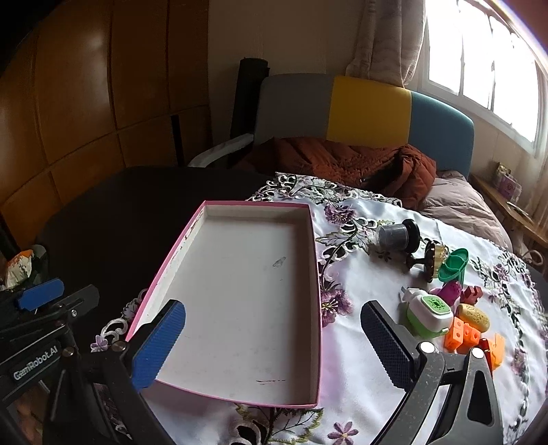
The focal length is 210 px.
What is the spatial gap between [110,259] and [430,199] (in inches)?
33.57

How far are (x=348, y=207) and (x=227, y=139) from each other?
1250mm

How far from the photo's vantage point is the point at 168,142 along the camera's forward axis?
3.387 ft

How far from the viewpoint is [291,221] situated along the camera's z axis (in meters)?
0.354

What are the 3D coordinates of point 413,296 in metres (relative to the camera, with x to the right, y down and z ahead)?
(0.174, 0.070, 0.211)

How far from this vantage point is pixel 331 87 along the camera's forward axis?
0.762m

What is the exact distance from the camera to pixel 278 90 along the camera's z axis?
861 mm

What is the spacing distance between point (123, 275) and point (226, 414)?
248 mm

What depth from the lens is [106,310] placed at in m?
0.210

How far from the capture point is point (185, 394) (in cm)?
14.9

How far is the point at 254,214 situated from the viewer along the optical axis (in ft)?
1.182

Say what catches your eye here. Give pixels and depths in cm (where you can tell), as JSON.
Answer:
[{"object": "black lid", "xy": [411, 236], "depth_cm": 27.8}, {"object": "green scoop", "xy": [452, 265], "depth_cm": 22.0}, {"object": "bed", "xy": [465, 212]}, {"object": "shallow pink-rimmed white box", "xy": [310, 260]}, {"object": "rust-coloured blanket", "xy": [343, 164], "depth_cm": 69.1}]

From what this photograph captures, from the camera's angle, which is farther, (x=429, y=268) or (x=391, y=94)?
(x=391, y=94)

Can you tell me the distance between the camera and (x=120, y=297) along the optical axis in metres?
0.231

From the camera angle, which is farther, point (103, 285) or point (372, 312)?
point (103, 285)

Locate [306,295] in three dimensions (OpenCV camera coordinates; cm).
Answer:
(4.0, 6.7, 24.1)

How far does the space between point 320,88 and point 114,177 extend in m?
0.967

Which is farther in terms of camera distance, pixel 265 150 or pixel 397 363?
pixel 265 150
